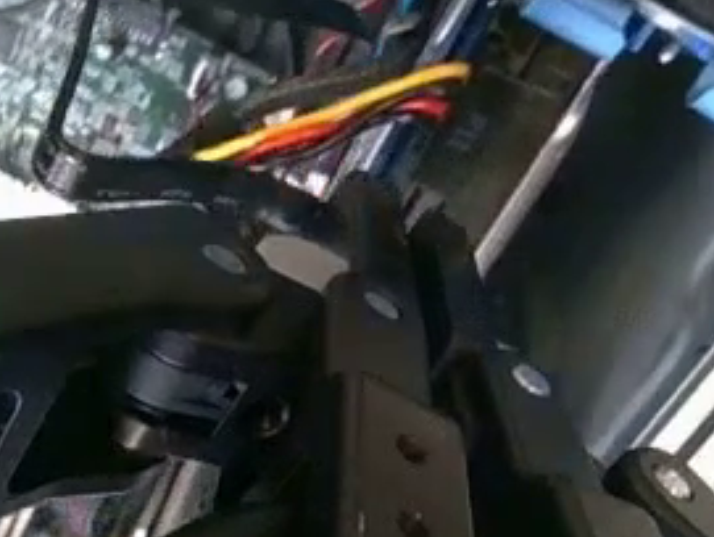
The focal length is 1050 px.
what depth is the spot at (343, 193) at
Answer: roughly 0.148 m
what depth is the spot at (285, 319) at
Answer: roughly 0.116 m
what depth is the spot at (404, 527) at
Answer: roughly 0.084 m
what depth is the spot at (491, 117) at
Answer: roughly 0.175 m
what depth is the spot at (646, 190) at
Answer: roughly 0.258 m
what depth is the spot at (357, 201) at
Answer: roughly 0.147 m
